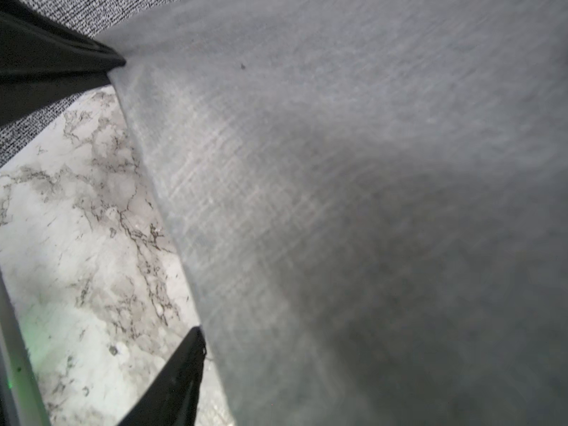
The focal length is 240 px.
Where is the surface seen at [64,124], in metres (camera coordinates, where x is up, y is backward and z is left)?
(0.106, -0.277, 0.282)

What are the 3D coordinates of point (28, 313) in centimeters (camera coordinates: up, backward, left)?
(-7.2, -16.2, 19.4)

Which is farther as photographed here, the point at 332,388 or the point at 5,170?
the point at 5,170

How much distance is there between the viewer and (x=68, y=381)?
0.13m

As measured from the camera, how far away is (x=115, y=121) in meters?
0.26

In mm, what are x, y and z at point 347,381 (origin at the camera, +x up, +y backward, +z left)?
(-44, -69, -17)

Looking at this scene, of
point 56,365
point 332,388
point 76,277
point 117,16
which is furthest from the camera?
point 117,16

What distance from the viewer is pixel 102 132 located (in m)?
0.25

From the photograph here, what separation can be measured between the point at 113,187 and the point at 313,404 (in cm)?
23.1

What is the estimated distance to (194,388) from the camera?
81 mm

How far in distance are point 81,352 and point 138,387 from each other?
0.170 ft

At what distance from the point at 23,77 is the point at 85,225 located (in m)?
0.15

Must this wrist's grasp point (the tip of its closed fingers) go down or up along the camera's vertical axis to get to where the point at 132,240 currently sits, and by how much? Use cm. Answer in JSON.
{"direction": "up", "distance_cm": 3.0}

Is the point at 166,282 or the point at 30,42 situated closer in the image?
the point at 30,42

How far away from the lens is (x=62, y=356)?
0.463 feet

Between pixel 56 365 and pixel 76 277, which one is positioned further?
pixel 76 277

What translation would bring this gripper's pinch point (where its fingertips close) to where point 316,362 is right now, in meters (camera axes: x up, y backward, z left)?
(0.009, 0.023, -0.019)

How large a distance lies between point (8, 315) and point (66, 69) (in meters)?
0.19

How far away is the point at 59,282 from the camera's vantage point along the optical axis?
0.556ft

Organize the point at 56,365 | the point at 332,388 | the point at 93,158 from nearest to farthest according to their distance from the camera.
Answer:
1. the point at 332,388
2. the point at 56,365
3. the point at 93,158

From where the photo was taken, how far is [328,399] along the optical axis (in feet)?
0.23

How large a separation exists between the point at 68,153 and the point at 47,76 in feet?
0.73

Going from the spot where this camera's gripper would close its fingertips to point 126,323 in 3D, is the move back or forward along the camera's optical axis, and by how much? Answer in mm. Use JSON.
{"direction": "forward", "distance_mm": 48}

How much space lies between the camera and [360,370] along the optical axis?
0.07 meters

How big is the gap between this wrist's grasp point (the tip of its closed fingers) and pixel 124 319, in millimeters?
107

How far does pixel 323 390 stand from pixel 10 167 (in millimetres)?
423

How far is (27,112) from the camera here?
0.288 ft
